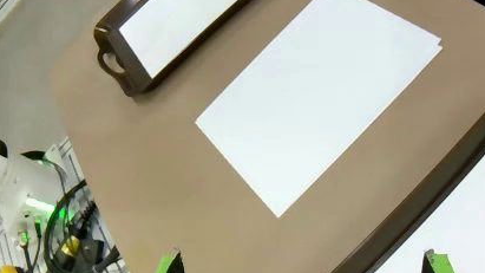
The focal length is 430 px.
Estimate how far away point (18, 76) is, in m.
2.692
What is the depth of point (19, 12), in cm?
326.8
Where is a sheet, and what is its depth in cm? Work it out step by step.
Position in the image: (345, 57)
Edge pixels: (235, 169), (391, 13)
Span in the image = sqrt((391 - 235)^2 + (169 - 13)^2) = 221 px
True span ≈ 30.2 cm
Depth = focal length * true span / span in the image = 430 * 30.2 / 221 = 58.8 cm
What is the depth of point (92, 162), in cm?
66.3
